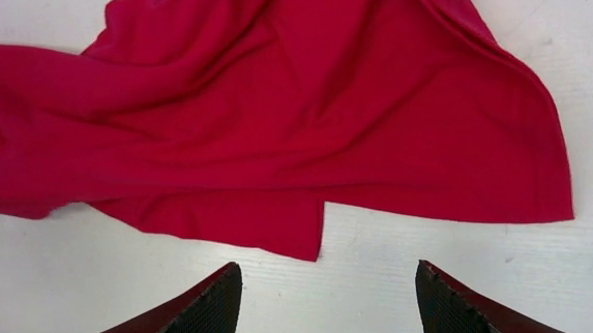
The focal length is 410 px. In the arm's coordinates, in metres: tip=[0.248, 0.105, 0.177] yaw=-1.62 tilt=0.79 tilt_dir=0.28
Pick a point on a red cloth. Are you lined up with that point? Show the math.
Red cloth: pixel (255, 92)
Going straight down, the gripper lands at: (400, 206)
Error right in the image ≈ -0.112 m
Error up in the image ≈ 0.087 m
Image right, in the arm's axes = (cos(yaw), sin(yaw)) = (cos(-1.62), sin(-1.62)) = (-0.049, -0.999)
Image up, in the arm's axes = (-sin(yaw), cos(yaw)) = (0.999, -0.049)
Move = error right · image right + error up · image up = -0.112 · (-0.049, -0.999) + 0.087 · (0.999, -0.049) = (0.092, 0.108) m
Goal = tip + move = (0.248, 0.105) + (0.092, 0.108) = (0.340, 0.213) m
Length of the move = √(0.092² + 0.108²) = 0.142 m
Lined up (within 0.02 m)? 0.142 ≥ 0.02, so no
